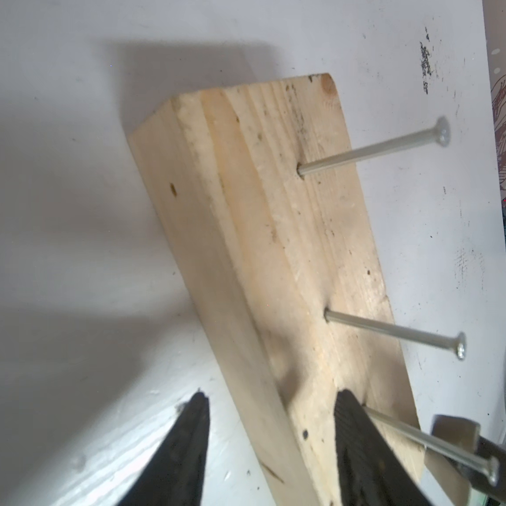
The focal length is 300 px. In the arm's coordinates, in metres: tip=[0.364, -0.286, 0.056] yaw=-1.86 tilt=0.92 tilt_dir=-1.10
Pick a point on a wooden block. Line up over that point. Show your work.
Wooden block: pixel (271, 235)
Where the gripper would land: (254, 396)
Error right in the picture ~ -0.002 m
Error up in the picture ~ 0.051 m
Picture right, in the arm's axes = (cos(yaw), sin(yaw)) = (cos(-1.86), sin(-1.86)) = (-0.285, -0.958)
Picture up, in the arm's axes = (-sin(yaw), cos(yaw)) = (0.958, -0.285)
Move = error right * picture right + error up * picture up = -0.002 * (-0.285, -0.958) + 0.051 * (0.958, -0.285) = (0.049, -0.013) m
New position = tip + move = (0.364, -0.286) + (0.049, -0.013) = (0.413, -0.299) m
Length of the move = sqrt(0.049**2 + (-0.013)**2) = 0.051 m
Lined up before moving (within 0.02 m)? 0.051 >= 0.02, so no
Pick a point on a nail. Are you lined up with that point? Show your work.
Nail: pixel (341, 317)
Where the gripper would land: (254, 396)
Error right in the picture ~ 0.030 m
Error up in the picture ~ 0.023 m
Picture right, in the arm's axes = (cos(yaw), sin(yaw)) = (cos(-1.86), sin(-1.86)) = (-0.285, -0.958)
Picture up, in the arm's axes = (-sin(yaw), cos(yaw)) = (0.958, -0.285)
Move = error right * picture right + error up * picture up = 0.030 * (-0.285, -0.958) + 0.023 * (0.958, -0.285) = (0.013, -0.035) m
New position = tip + move = (0.364, -0.286) + (0.013, -0.035) = (0.377, -0.321) m
Length of the move = sqrt(0.013**2 + (-0.035)**2) = 0.037 m
Lined up (within 0.02 m)? 0.037 >= 0.02, so no
